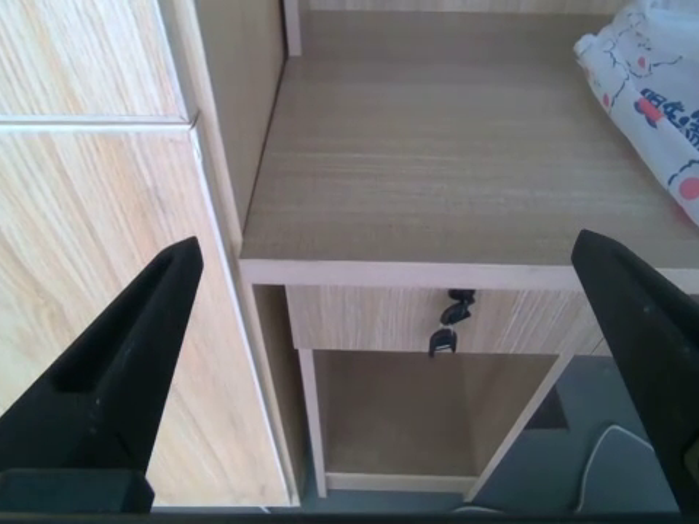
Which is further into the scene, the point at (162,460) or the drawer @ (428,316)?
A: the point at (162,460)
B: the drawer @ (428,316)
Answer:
A
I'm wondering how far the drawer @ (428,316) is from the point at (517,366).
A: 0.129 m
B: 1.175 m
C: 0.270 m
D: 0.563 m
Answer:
C
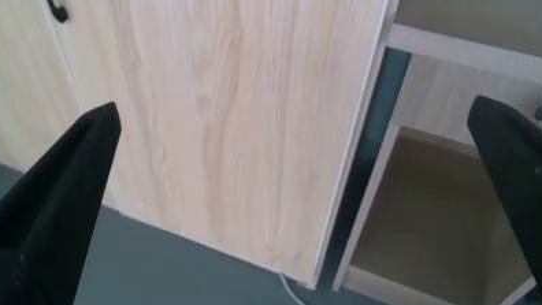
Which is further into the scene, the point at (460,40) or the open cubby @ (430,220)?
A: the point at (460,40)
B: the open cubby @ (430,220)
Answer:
B
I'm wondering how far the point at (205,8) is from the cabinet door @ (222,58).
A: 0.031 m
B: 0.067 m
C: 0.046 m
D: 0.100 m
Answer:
B
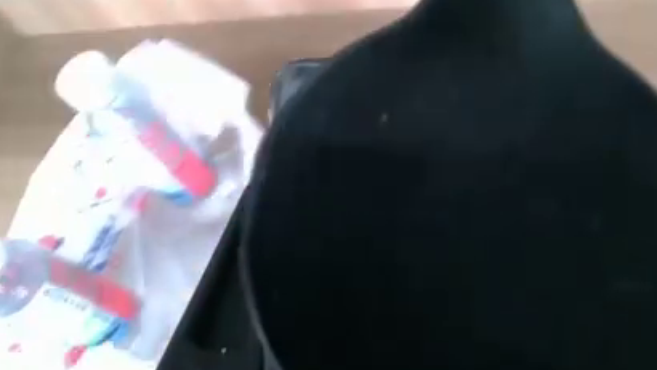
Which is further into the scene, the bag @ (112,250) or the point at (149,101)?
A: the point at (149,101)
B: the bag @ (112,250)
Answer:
B
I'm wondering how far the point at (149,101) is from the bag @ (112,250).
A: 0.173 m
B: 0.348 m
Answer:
A
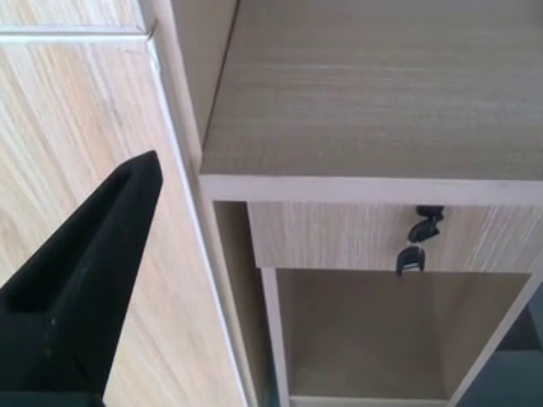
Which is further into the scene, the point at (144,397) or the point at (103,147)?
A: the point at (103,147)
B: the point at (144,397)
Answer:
B
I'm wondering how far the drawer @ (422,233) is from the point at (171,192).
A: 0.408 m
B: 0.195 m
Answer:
B
